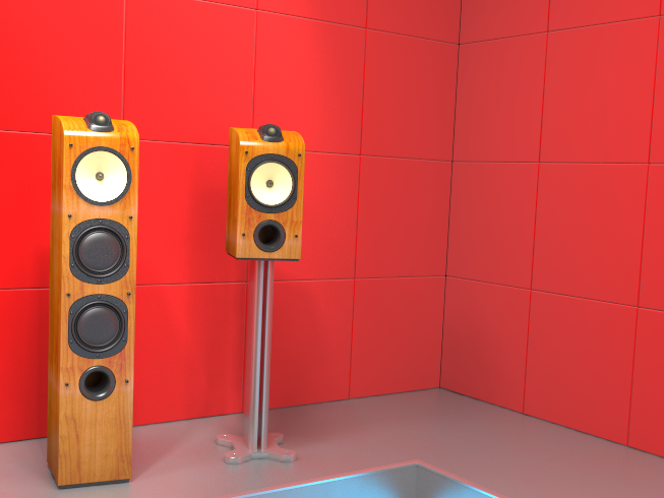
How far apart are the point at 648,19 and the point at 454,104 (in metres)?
0.98

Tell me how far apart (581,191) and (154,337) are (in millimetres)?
1647

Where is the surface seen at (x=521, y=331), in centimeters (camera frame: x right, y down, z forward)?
(76, 33, 359)

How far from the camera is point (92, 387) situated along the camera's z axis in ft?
8.52

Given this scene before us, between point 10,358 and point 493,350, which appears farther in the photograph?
point 493,350

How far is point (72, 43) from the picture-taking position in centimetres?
294

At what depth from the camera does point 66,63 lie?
2929 millimetres

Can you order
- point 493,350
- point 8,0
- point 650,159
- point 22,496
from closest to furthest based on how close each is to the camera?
point 22,496, point 8,0, point 650,159, point 493,350

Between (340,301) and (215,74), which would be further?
(340,301)

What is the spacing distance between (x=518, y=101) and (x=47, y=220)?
1.86 m

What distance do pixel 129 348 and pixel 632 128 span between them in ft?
6.14

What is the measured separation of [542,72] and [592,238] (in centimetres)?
69

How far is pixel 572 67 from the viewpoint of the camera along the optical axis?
3371 millimetres

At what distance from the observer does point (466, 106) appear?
12.6ft

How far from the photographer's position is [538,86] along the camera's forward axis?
3510 millimetres

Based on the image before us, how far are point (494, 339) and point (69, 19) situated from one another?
204 cm

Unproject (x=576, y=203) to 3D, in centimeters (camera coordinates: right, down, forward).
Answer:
(91, -17, 336)

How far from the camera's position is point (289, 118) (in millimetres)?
3426

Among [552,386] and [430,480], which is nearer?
[430,480]

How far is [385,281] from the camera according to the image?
3.76m

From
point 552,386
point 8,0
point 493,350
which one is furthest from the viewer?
point 493,350

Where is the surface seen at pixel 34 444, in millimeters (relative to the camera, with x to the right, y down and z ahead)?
(-962, 632, 2914)

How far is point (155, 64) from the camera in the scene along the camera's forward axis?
3103 millimetres
